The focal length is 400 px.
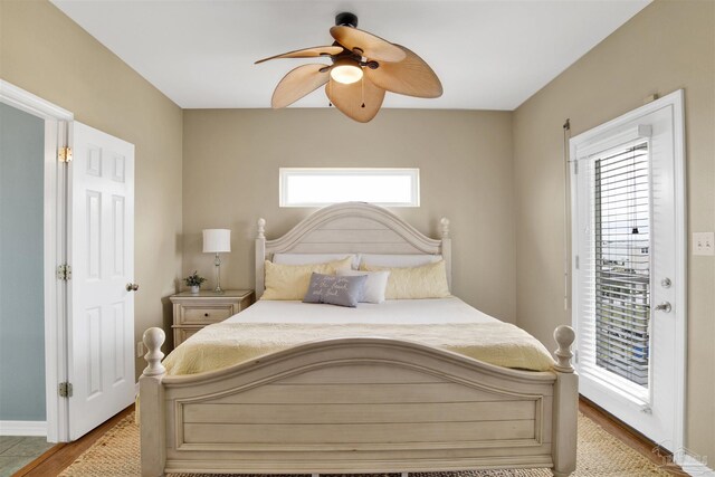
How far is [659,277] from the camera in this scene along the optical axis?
7.43 ft

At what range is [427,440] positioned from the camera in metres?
1.81

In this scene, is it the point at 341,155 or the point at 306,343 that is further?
the point at 341,155

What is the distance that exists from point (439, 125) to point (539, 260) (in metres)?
1.66

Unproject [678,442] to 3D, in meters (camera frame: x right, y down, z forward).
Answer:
(1.71, 1.09, 2.13)

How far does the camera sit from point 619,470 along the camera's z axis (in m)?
2.13

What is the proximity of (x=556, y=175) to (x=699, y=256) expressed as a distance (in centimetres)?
146

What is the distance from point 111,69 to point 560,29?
3103 millimetres

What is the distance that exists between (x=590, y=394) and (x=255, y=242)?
3.16 metres

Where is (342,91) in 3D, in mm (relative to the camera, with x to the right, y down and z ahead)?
(-93, -905, 2449)

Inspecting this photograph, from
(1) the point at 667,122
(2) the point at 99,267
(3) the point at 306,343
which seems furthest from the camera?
(2) the point at 99,267

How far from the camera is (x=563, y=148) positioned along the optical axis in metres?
3.24

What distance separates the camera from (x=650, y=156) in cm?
233

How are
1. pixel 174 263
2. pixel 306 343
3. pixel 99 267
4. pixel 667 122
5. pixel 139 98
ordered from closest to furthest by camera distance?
1. pixel 306 343
2. pixel 667 122
3. pixel 99 267
4. pixel 139 98
5. pixel 174 263

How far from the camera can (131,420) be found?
276cm

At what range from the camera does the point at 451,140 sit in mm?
4129

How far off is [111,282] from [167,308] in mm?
1002

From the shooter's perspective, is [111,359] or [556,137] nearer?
[111,359]

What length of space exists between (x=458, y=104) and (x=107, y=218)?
319 cm

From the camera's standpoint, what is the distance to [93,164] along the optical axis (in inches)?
101

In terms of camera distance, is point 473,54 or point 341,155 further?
point 341,155

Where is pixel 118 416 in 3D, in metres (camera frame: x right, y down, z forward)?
(-1.69, 1.26, 2.83)

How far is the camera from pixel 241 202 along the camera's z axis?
4086mm
